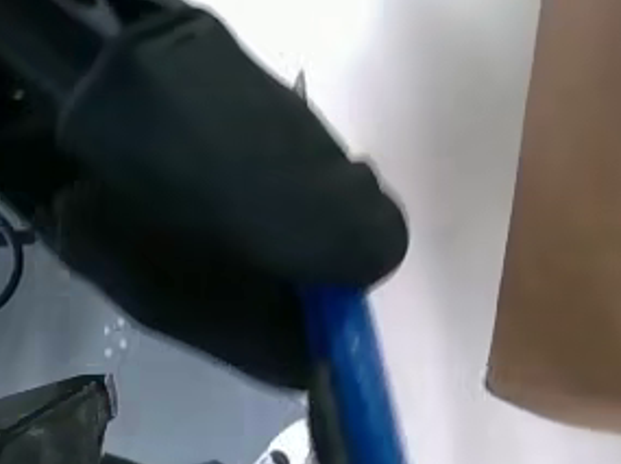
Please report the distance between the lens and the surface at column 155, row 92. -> 4.3in
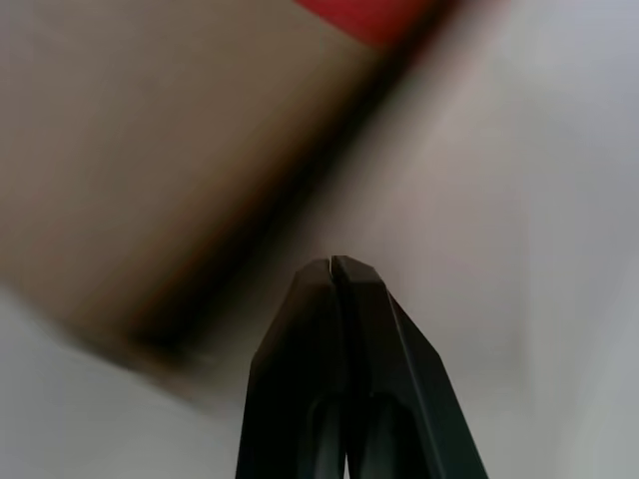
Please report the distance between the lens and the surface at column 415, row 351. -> 2.6in
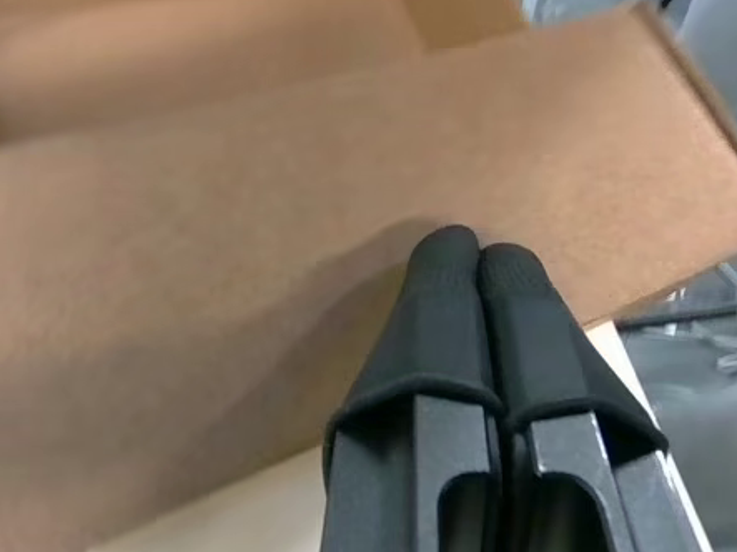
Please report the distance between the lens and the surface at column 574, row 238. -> 4.6in
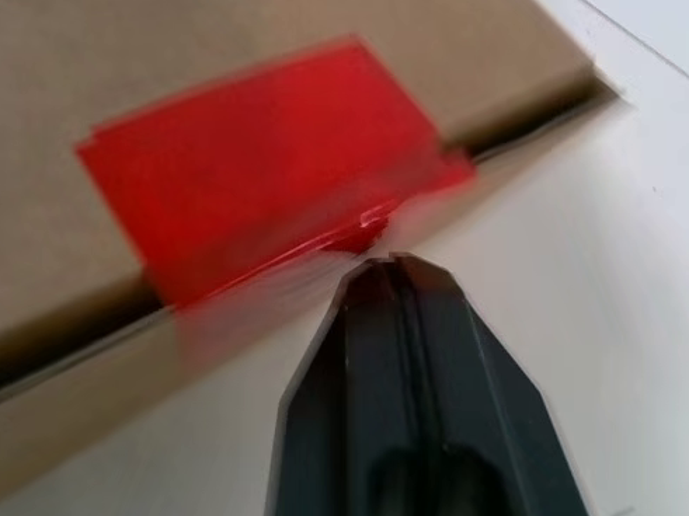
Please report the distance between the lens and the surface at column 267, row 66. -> 3.3in
